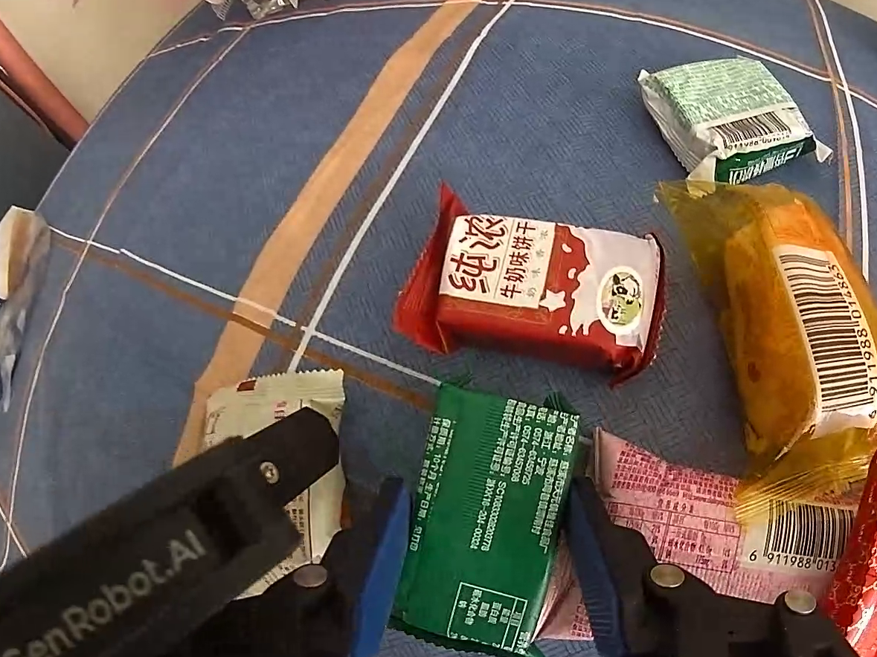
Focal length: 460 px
**Question:** Toward the green packet located at column 491, row 516 in the image: is the red biscuit pack located at column 533, row 293 moved up or down?
**Answer:** down

**Question:** Which side of the image would the green packet located at column 491, row 516 move toward on its way to the pale green pack located at column 719, row 99, the left or the right?
**Answer:** right

**Question:** Can you tell me if the green packet located at column 491, row 516 is right or left of the pink packet located at column 668, row 499 in this shot?
**Answer:** left

**Question:** right or left: where does the red biscuit pack located at column 533, row 293 have to go to get to the pale green pack located at column 719, row 99?
**Answer:** right

**Question:** If the yellow cake is your reference, is the pale green pack located at column 719, row 99 up or down in this image?
**Answer:** up

